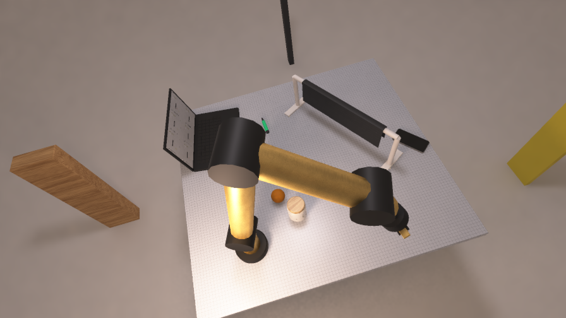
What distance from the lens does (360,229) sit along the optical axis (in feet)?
3.85

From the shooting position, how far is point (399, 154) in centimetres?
130.7

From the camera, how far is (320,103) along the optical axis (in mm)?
1332

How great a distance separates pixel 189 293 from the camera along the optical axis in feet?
6.04

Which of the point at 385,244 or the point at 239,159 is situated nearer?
the point at 239,159

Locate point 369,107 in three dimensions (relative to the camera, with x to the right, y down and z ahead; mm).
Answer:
(410, -243, 1470)

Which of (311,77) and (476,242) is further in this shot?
(476,242)

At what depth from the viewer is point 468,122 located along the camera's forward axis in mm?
2229

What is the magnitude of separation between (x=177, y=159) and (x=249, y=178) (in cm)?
81.3

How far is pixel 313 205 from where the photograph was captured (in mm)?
1247

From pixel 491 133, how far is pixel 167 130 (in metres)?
2.12

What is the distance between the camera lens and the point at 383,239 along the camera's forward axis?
3.757ft

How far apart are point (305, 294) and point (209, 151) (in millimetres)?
985

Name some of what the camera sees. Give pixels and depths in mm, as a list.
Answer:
- jar (296,209): 1145 mm
- phone (412,141): 1339 mm
- laptop (192,132): 1470 mm
- ball (278,195): 1227 mm

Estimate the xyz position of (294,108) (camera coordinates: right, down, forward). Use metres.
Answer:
(0.054, -0.246, 1.507)

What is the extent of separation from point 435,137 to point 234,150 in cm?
202.4

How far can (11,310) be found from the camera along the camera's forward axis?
6.260ft

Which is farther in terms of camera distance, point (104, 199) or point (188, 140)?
point (104, 199)
